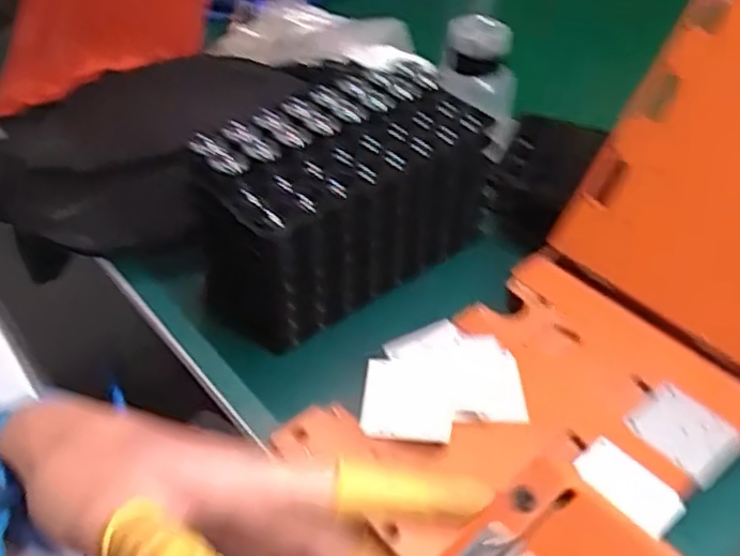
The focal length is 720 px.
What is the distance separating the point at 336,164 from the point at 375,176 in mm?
27

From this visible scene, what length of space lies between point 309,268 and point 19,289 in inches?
14.88

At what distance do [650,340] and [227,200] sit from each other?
270 mm

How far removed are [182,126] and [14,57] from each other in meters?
0.155

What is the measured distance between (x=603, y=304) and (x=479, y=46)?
0.237 meters

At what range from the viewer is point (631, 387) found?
423 mm

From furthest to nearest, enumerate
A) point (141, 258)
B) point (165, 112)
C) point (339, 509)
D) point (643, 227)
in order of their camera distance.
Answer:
1. point (165, 112)
2. point (141, 258)
3. point (643, 227)
4. point (339, 509)

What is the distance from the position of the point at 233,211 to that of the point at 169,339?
0.408 feet

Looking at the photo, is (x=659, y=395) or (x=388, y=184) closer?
(x=659, y=395)

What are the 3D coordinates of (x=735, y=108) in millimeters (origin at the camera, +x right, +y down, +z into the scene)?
(218, -101, 430)

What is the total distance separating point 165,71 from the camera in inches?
25.36

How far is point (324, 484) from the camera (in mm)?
245

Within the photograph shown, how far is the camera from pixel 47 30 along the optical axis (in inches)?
24.04

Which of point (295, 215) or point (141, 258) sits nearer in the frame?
point (295, 215)

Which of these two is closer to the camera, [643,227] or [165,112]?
[643,227]

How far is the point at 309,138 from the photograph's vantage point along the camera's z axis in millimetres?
464

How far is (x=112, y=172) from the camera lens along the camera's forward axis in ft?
1.866

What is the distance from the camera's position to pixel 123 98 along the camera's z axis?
25.68 inches

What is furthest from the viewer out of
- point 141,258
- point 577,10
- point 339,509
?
point 577,10

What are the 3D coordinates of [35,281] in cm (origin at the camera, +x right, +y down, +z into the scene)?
(-31.8, 0.4, 68.7)

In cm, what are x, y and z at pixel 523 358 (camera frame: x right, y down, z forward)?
(9.6, 5.0, 44.9)

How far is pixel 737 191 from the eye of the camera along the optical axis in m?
0.426

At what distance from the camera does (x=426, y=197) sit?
1.618 ft
